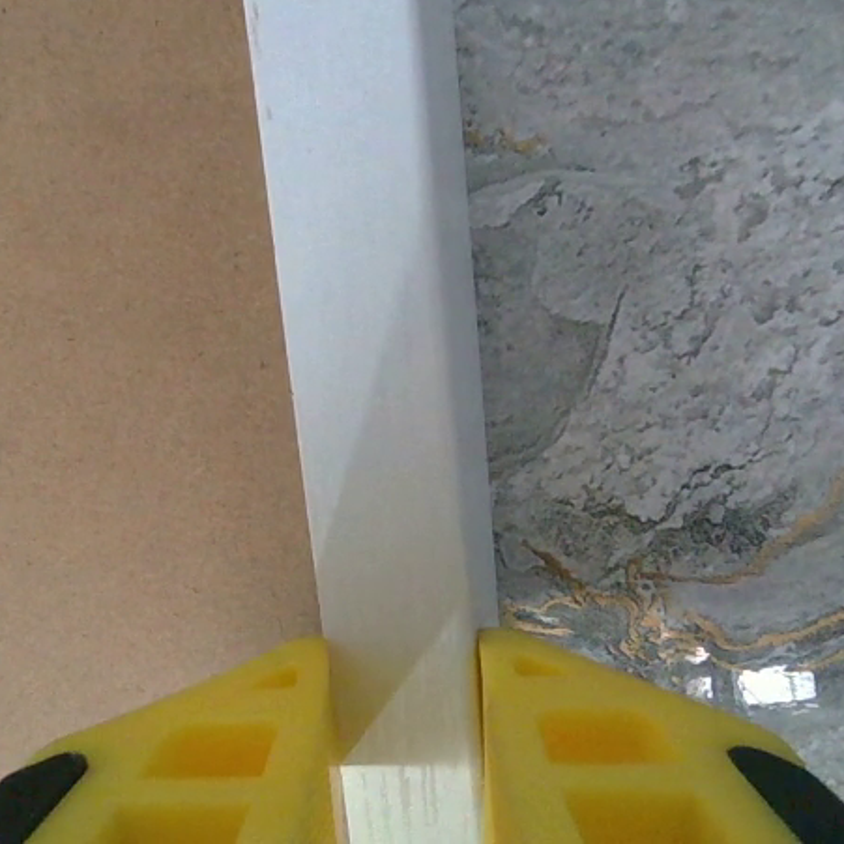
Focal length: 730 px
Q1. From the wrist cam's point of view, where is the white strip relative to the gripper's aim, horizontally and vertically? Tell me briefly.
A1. 6 mm left and 75 mm up in the gripper frame.

